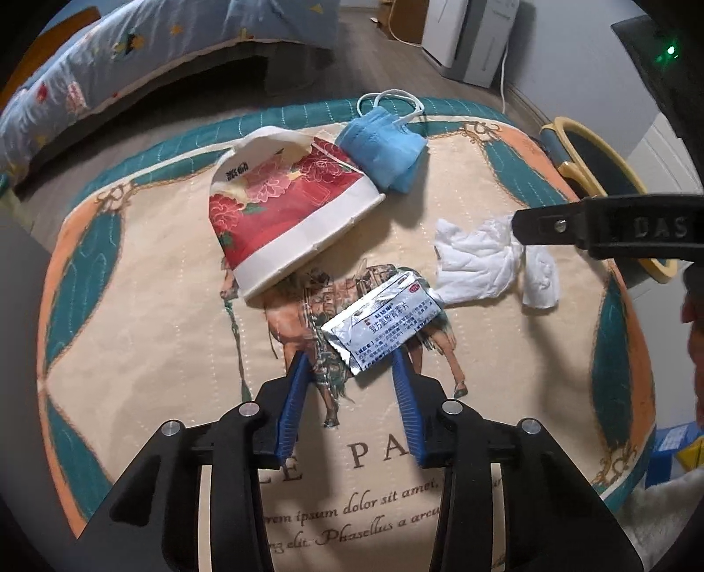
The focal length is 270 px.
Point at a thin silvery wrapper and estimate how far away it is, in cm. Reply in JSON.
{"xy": [368, 330], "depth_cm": 12.3}
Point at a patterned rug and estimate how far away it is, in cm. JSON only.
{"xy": [150, 336], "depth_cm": 12.2}
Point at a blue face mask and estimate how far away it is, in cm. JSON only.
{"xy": [377, 140], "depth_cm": 13.5}
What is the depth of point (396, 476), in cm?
10.4
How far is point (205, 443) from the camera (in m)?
0.065
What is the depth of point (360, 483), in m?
0.103
